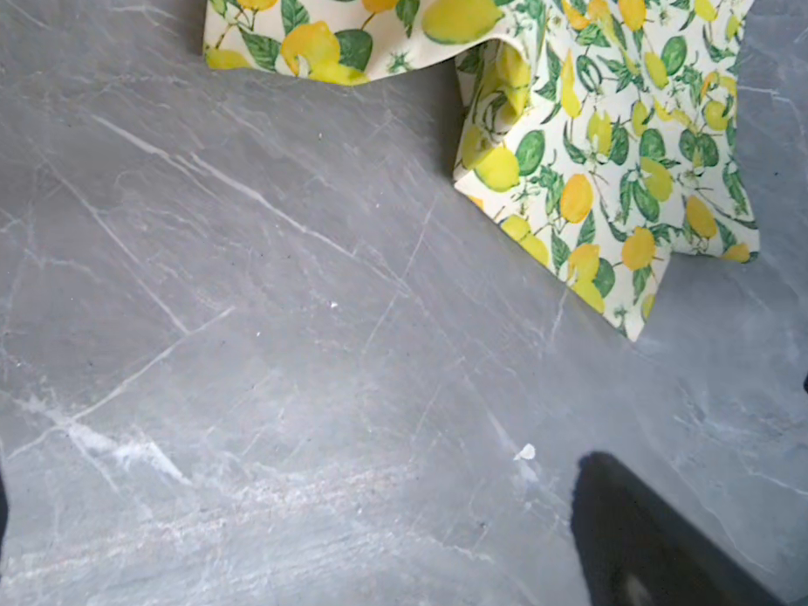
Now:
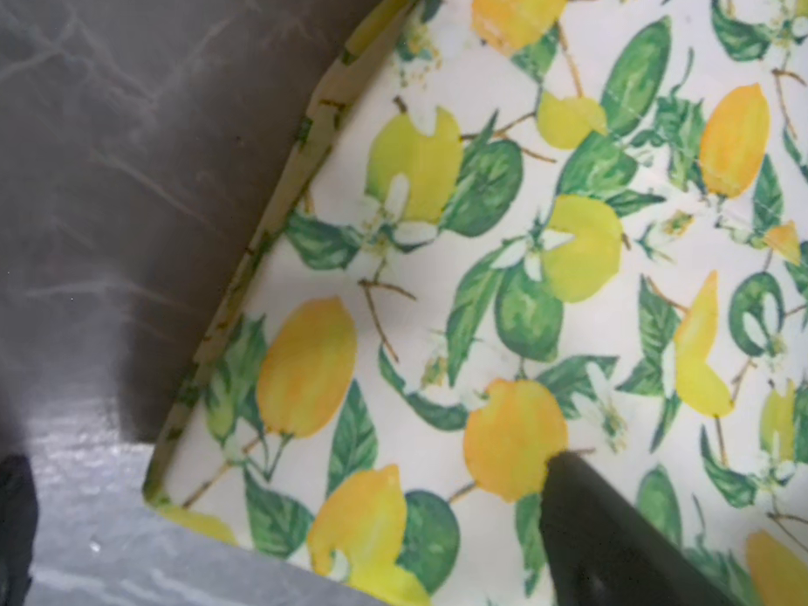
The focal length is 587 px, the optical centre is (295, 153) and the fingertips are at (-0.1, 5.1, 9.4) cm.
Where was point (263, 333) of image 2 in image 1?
out of view
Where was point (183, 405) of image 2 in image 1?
[201, 8]
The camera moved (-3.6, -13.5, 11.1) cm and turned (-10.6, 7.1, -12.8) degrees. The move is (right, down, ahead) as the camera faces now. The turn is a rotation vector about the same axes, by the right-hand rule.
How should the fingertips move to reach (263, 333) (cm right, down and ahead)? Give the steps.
Match in image 1: out of view, so can't triangulate
Depth ≈ 9.7 cm
Right of the camera ≈ -0.5 cm
Down from the camera ≈ 2.8 cm
From the fingertips = (right, down, depth) − fingertips = (-0.5, 2.8, 9.7) − (-0.1, 5.1, 9.4) = (-0.4, -2.3, 0.3) cm
Between the fingers? no
